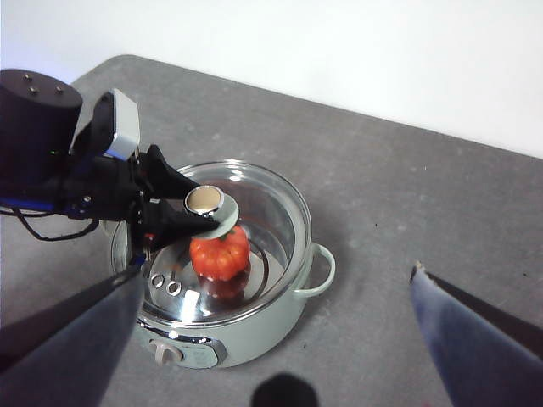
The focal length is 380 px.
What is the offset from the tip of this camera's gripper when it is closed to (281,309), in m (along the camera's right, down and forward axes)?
(0.003, 0.094, 0.293)

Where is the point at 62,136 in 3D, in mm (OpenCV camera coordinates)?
(-171, -52, 305)

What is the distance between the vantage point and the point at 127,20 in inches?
37.13

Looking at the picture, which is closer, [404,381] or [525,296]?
[404,381]

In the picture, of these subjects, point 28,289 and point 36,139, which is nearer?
point 36,139

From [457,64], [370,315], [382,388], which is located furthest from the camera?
[457,64]

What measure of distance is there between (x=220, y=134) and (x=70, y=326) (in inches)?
28.82

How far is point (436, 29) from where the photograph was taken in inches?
25.87

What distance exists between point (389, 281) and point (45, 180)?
1.500ft

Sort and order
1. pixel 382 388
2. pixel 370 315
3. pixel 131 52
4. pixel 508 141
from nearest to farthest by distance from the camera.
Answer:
pixel 382 388 → pixel 370 315 → pixel 508 141 → pixel 131 52

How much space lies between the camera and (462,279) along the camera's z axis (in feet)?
1.869

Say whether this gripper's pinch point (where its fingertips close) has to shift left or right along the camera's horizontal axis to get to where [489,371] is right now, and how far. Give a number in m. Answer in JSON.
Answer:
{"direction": "right", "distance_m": 0.050}

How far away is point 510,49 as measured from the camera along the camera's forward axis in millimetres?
628

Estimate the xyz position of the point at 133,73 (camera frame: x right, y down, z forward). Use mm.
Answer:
(-362, -323, 962)

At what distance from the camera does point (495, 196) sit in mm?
674

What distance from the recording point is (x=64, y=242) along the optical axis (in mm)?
620

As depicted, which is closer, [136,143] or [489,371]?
[489,371]

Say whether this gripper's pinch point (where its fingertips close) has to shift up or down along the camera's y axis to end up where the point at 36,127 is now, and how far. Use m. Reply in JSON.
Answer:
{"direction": "up", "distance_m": 0.082}

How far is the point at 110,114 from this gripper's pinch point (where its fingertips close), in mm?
257

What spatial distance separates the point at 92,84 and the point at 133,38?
0.161 m

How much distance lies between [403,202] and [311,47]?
37.1 centimetres

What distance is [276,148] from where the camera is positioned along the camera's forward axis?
766 millimetres

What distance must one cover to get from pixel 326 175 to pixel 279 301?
350 mm

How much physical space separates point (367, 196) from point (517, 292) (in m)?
0.264

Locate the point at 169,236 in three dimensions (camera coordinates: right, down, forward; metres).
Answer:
(-0.112, 0.035, 0.392)

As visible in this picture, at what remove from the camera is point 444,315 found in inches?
4.29

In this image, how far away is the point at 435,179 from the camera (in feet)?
2.311
